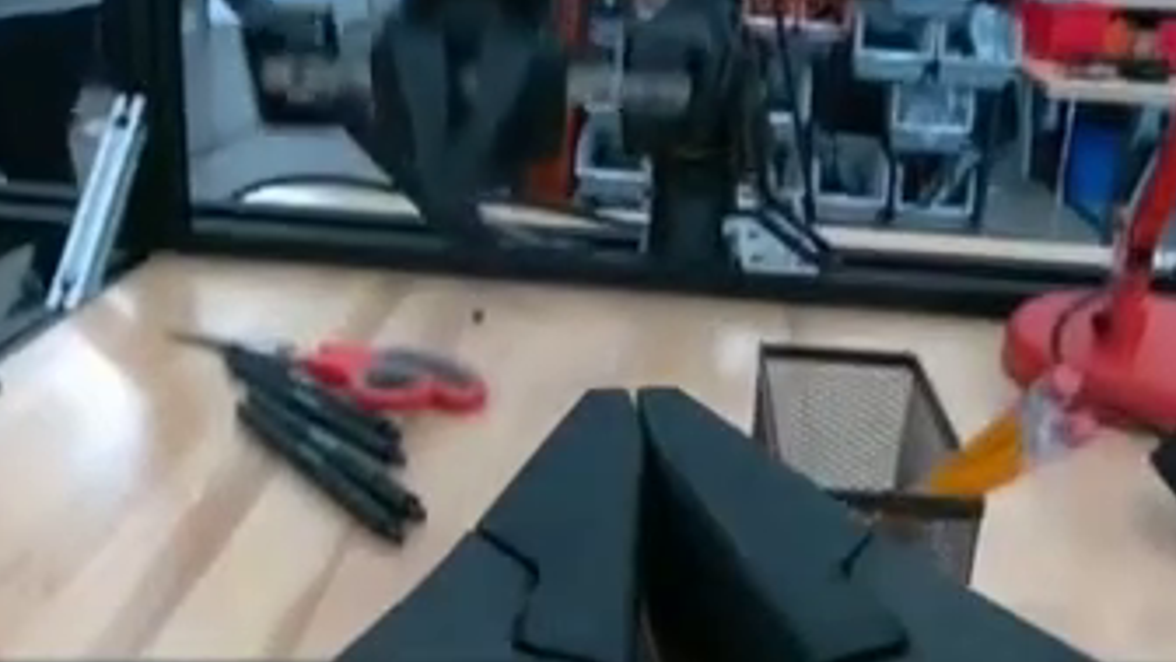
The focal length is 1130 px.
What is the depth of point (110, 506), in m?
0.468
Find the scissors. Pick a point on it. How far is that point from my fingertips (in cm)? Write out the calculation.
Where the fingertips would meet: at (625, 429), depth: about 10.9 cm
Scissors: at (397, 380), depth: about 57.1 cm
Ahead = object depth - fingertip depth = 57.1 - 10.9 = 46.2 cm
Right of the fingertips: about -7.1 cm
Down from the fingertips: about 5.4 cm
Total distance = sqrt(ahead^2 + right^2 + down^2) = sqrt(46.2^2 + (-7.1)^2 + 5.4^2) = 47.1 cm
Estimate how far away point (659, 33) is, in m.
0.665
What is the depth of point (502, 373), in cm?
61.4
